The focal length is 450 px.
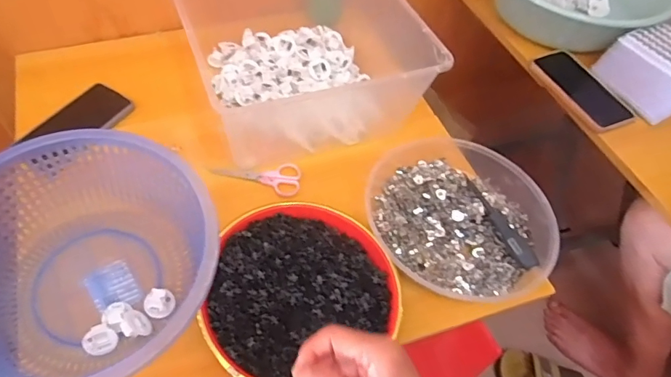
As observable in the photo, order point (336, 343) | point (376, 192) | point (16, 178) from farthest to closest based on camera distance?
1. point (376, 192)
2. point (16, 178)
3. point (336, 343)

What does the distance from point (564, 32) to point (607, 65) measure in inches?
3.40

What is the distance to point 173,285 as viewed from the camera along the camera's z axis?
1.634 ft

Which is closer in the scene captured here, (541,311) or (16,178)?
(16,178)

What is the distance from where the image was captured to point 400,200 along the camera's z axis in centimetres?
59.5

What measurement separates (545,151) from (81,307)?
105.2 centimetres

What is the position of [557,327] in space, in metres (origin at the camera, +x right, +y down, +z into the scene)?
(0.492, 0.313, 1.084)

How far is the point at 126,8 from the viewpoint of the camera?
0.70m

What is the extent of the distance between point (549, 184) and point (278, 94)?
81.4 cm

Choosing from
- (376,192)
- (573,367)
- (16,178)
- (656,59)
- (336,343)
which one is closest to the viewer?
(336,343)

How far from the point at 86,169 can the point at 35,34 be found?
0.35 meters

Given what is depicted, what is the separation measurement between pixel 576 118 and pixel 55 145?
749 millimetres

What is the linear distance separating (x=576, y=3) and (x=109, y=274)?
3.039 ft

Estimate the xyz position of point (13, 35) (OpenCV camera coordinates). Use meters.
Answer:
(-0.515, -0.246, 0.667)

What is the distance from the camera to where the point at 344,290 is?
51.2cm

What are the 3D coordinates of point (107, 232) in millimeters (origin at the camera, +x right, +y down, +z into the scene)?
(-277, 53, 517)

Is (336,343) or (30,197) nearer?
(336,343)

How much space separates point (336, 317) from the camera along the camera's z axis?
49.8cm

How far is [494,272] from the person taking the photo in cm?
56.5

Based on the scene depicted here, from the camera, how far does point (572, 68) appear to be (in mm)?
825

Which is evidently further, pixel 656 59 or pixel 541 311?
pixel 541 311

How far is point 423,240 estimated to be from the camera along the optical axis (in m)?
0.58

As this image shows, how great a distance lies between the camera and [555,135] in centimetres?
110.4
